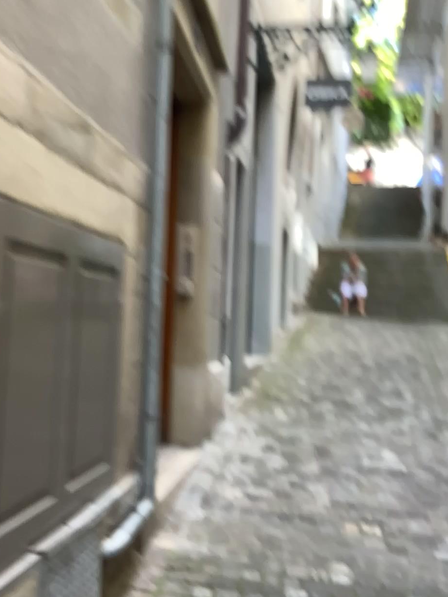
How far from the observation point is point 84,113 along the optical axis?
2.37 meters

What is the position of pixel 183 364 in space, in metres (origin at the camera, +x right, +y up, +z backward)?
(-0.25, -0.40, -4.75)

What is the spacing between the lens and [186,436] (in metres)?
4.77

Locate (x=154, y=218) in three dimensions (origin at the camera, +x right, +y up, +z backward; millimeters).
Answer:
(-302, 343, -3356)

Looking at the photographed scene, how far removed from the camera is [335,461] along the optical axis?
178 inches

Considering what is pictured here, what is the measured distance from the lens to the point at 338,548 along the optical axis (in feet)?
10.9

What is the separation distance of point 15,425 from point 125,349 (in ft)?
3.32

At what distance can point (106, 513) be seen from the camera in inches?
105

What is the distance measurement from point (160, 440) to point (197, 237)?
4.14 ft

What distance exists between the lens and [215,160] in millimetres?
4953

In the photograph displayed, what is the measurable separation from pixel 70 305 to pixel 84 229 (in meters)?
0.26

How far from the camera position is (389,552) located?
3.34m

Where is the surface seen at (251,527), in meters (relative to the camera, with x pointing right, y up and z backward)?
(0.12, -1.01, -3.51)

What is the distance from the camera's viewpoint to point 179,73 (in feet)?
14.9

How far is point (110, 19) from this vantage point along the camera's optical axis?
2651 mm
